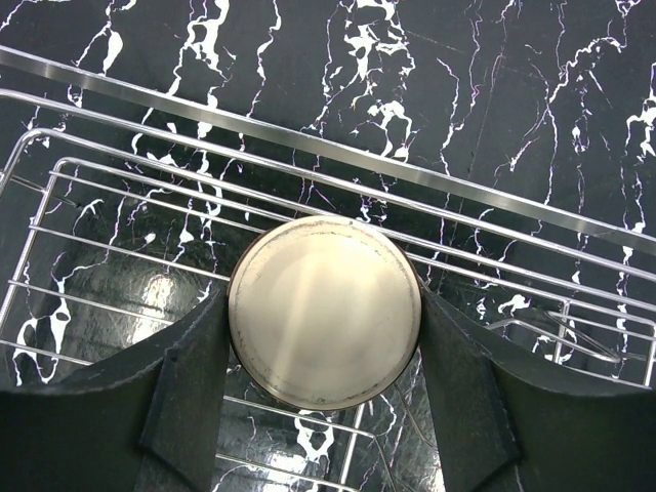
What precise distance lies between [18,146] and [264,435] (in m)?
0.215

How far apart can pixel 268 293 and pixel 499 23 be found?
27.6 cm

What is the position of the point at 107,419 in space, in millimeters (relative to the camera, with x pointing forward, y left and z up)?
(65, 37, -28)

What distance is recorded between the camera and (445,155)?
0.270 m

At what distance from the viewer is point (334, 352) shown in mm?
133

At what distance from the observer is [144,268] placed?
0.778 feet

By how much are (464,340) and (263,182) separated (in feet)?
0.595

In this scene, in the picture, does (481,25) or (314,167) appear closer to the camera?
(314,167)

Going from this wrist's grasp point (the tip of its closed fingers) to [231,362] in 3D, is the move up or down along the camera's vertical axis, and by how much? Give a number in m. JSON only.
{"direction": "down", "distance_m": 0.047}

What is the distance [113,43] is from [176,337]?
23.6 centimetres

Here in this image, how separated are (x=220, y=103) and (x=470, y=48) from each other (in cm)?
17.8

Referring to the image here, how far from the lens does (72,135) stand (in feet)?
0.769

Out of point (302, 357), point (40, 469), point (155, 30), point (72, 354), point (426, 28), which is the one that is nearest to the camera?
point (40, 469)

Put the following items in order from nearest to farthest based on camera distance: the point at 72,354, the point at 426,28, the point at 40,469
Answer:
1. the point at 40,469
2. the point at 72,354
3. the point at 426,28

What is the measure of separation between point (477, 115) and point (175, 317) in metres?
0.237

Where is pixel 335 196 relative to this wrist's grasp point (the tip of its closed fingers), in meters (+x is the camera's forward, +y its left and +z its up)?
(0.107, -0.004, 0.054)

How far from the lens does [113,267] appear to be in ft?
0.771

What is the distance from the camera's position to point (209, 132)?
0.251 meters

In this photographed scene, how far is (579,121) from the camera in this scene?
28.6 cm

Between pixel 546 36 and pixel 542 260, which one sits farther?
pixel 546 36

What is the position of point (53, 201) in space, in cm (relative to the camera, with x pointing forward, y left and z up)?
(23.5, 16.5, 2.9)

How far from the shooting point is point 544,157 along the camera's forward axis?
279 mm

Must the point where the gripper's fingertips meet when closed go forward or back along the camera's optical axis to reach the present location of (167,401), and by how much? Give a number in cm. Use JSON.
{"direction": "back", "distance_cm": 6.2}

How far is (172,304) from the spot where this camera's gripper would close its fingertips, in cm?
12.8

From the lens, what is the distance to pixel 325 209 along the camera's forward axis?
0.255 metres

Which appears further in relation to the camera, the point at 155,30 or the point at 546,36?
the point at 546,36

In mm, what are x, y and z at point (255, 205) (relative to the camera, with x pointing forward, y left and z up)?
(250, 47, 28)
